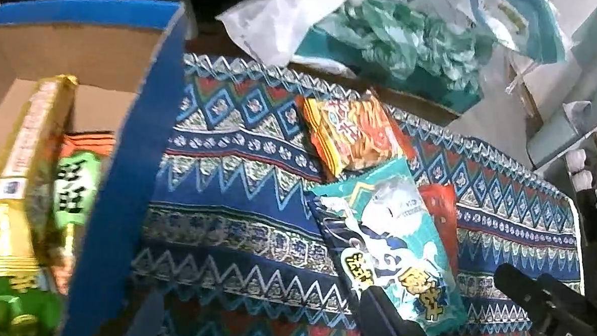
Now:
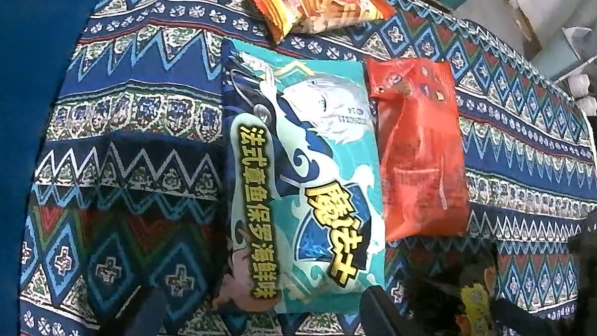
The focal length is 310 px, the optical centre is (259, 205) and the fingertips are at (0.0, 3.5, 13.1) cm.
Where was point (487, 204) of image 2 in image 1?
[474, 296]
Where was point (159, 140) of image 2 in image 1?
[246, 258]
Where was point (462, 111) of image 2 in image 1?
[460, 223]
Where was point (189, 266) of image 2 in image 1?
out of view
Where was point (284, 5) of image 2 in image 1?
[337, 152]
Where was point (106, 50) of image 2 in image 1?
[193, 167]
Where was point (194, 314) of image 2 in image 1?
out of view
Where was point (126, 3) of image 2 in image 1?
[206, 122]
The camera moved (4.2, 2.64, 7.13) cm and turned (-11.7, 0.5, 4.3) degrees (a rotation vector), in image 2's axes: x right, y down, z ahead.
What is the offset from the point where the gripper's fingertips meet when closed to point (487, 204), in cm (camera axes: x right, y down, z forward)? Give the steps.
Match in image 1: (474, 296)
Lens distortion: too large to triangulate
Depth ≈ 21.8 cm
Right of the camera ≈ 19.9 cm
Down from the camera ≈ -0.2 cm
Offset = (right, down, depth) - fingertips = (19.9, -0.2, 21.8) - (0.0, 3.5, 13.1) = (19.9, -3.7, 8.7) cm
Would the fingertips close on that exact spot? no
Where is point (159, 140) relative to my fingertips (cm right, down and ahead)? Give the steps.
Match in image 1: (246, 258)
Lens distortion: small
Corrected for the turn = (246, 258) rotated by (11.7, -0.5, -4.3) degrees = (245, 195)
Shift in x = 245 - 159 = 86 px
Pixels from centre = 245 - 259 = -14 px
Depth = (focal length × move right - pixels from centre × move ahead) / shift = (310 × 4.2 - (-14) × 7.13) / 86 = (1302 - (-99.82)) / 86 = 1401.82 / 86 = 16.3 cm
Right of the camera ≈ -5.6 cm
Down from the camera ≈ -3.6 cm
Offset = (right, down, depth) - fingertips = (-5.6, -3.6, 16.3) - (0.0, 3.5, 13.1) = (-5.6, -7.1, 3.2) cm
Would the fingertips close on that exact spot? no
